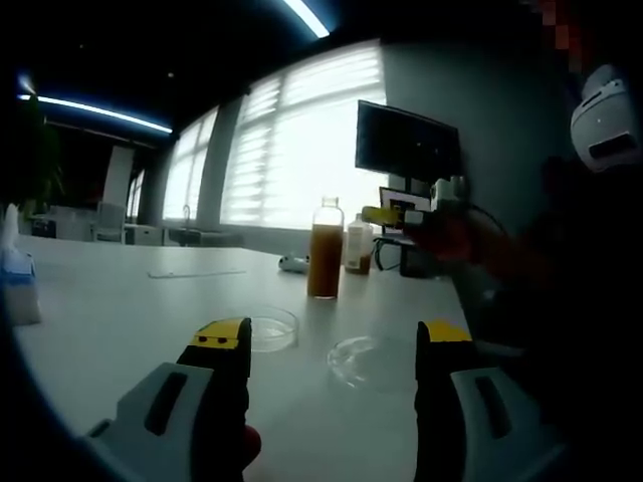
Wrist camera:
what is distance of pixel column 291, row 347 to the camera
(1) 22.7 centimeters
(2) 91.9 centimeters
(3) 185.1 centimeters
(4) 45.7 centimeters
(1)
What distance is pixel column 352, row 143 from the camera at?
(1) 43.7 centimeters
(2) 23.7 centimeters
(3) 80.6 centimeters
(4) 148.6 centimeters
(4)
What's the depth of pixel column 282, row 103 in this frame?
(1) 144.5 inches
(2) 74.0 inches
(2)
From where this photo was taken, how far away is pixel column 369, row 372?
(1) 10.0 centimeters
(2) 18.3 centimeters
(2)
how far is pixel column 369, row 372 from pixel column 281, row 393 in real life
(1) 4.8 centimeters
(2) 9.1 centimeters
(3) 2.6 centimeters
(2)
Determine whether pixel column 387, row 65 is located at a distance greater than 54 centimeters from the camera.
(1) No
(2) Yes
(2)
